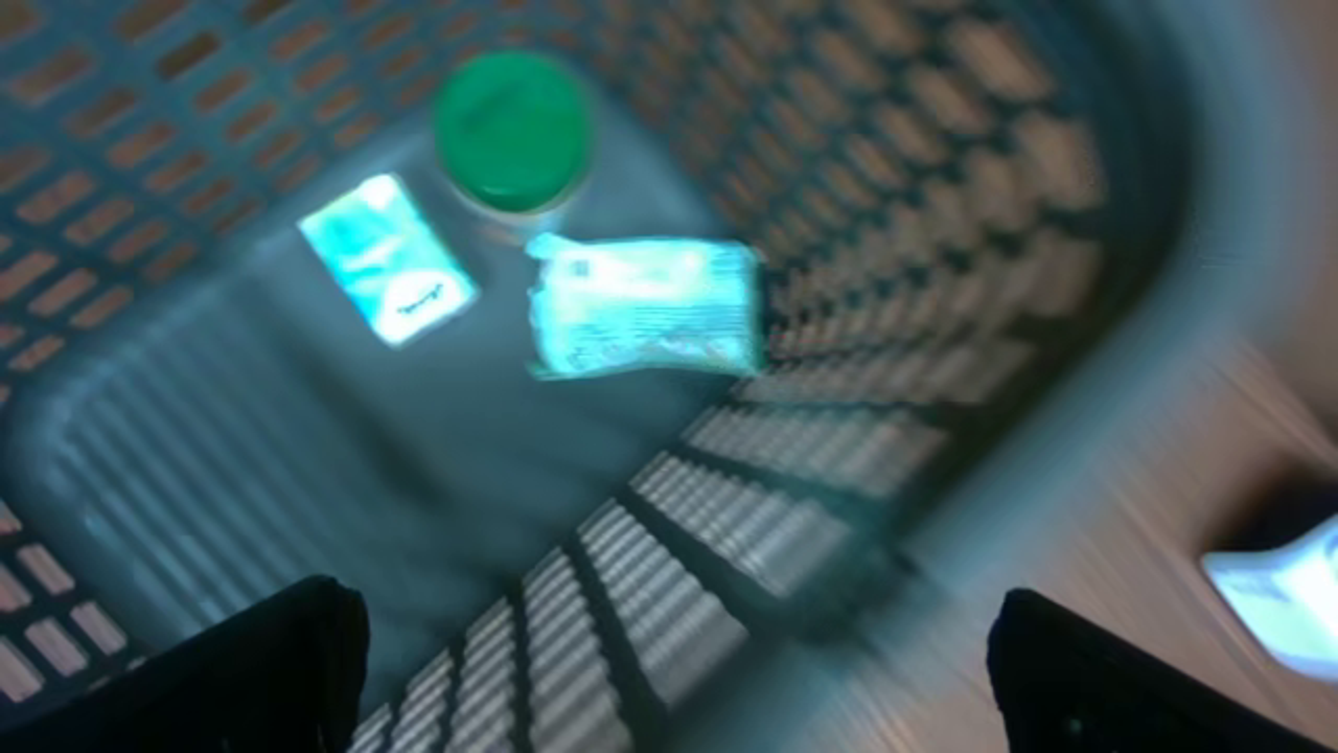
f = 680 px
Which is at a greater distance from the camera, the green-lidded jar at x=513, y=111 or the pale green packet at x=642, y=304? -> The pale green packet.
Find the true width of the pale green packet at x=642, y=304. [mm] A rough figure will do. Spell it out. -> Sixty-eight millimetres.
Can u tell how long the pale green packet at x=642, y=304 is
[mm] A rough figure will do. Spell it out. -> One hundred twenty millimetres.
